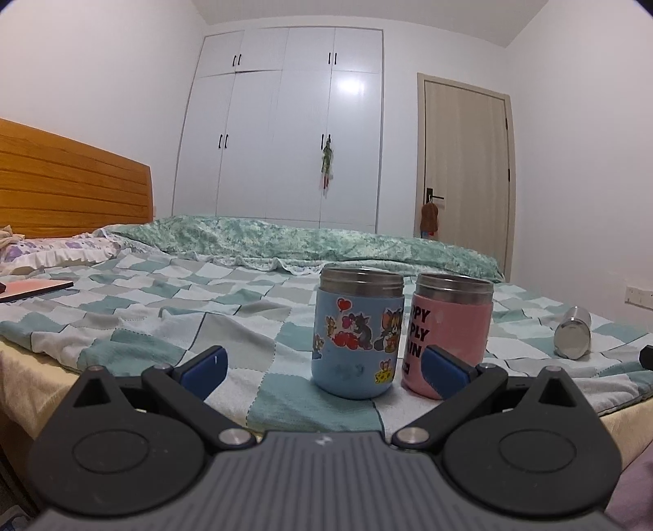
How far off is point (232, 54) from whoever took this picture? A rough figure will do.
222 centimeters.
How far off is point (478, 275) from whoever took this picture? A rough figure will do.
115 centimeters.
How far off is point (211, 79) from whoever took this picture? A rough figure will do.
226 centimeters.
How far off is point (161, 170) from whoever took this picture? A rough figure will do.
212 centimeters.
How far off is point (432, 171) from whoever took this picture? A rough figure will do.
228 centimeters.
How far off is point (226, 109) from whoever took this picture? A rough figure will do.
229 centimeters.
